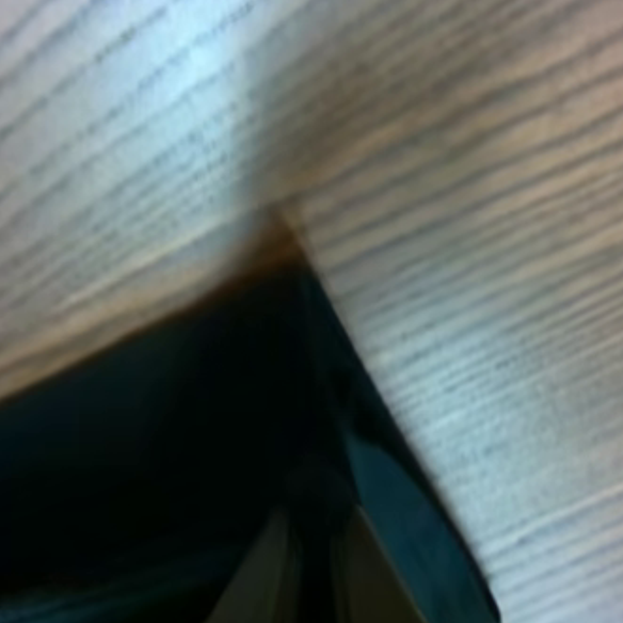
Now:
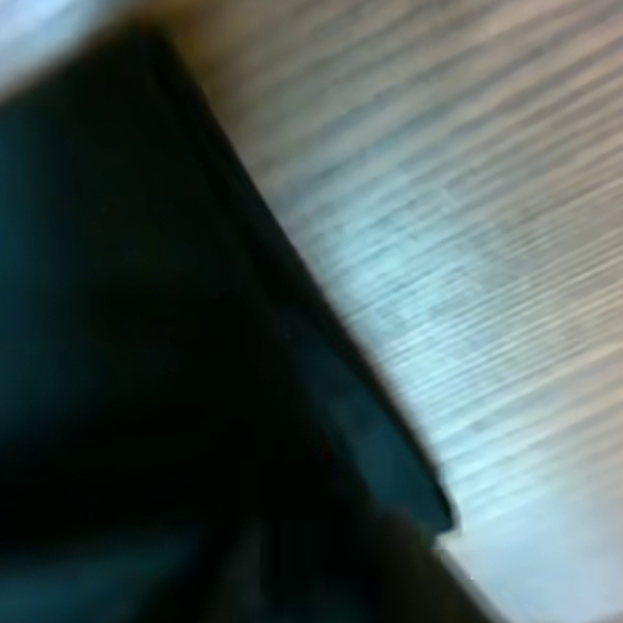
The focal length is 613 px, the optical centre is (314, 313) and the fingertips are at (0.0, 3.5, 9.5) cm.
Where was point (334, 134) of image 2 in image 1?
[420, 333]
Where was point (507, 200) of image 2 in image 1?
[536, 377]
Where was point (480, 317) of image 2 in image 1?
[520, 456]
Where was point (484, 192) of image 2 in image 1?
[522, 371]
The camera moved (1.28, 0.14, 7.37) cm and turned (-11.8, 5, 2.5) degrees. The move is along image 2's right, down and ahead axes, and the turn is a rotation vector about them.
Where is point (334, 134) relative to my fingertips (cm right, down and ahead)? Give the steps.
In image 1: (420, 333)
Lens distortion: small
Corrected for the turn = (420, 333) rotated by (11.8, -5, -2.5) degrees = (365, 203)
Disparity in y = 203 - 134 = 69 px
Pixels from centre = 203 - 313 = -110 px
Depth = (focal length * move down - pixels from centre * move ahead) / disparity = (613 * 0.14 - (-110) * 7.37) / 69 = (85.82 - (-810.7)) / 69 = 896.52 / 69 = 13.0 cm
Right of the camera = (x - centre x) * depth / focal length = (334 - 314) * 13.0 / 613 = 0.4 cm
Down from the camera = (y - centre y) * depth / focal length = (134 - 313) * 13.0 / 613 = -3.8 cm
Offset = (right, down, depth) - fingertips = (0.4, -3.8, 13.0) - (0.0, 3.5, 9.5) = (0.4, -7.3, 3.5) cm
Between the fingers? no
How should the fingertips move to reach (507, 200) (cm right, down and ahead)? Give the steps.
In image 1: (536, 377)
Lens distortion: small
Corrected for the turn = (536, 377) rotated by (11.8, -5, -2.5) degrees = (477, 242)
Disparity in y = 242 - 200 = 42 px
Pixels from centre = 242 - 313 = -71 px
Depth = (focal length * move down - pixels from centre * move ahead) / disparity = (613 * 0.14 - (-71) * 7.37) / 42 = (85.82 - (-523.27)) / 42 = 609.09 / 42 = 14.5 cm
Right of the camera = (x - centre x) * depth / focal length = (507 - 314) * 14.5 / 613 = 4.6 cm
Down from the camera = (y - centre y) * depth / focal length = (200 - 313) * 14.5 / 613 = -2.7 cm
Offset = (right, down, depth) - fingertips = (4.6, -2.7, 14.5) - (0.0, 3.5, 9.5) = (4.6, -6.2, 5.0) cm
Between the fingers? no
